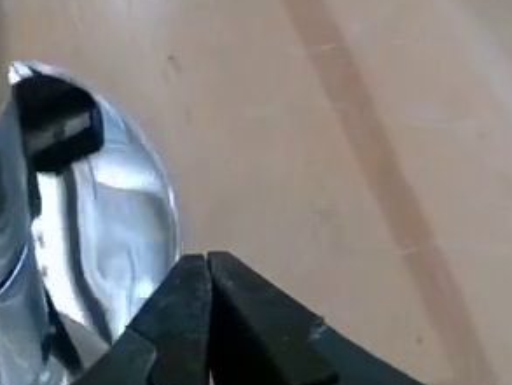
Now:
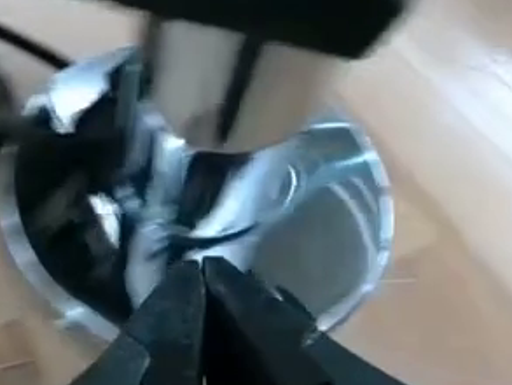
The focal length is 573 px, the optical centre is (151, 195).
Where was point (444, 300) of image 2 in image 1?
out of view
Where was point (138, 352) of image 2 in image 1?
on the gripper
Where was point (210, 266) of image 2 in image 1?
on the gripper
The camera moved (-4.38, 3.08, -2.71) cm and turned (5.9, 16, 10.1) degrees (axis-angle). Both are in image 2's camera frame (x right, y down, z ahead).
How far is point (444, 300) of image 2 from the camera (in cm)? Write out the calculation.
In image 1: out of view, so can't triangulate
Estimated depth ≈ 15.1 cm
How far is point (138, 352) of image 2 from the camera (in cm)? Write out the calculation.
In image 1: it moves with the camera, so can't triangulate
Estimated depth ≈ 6.8 cm
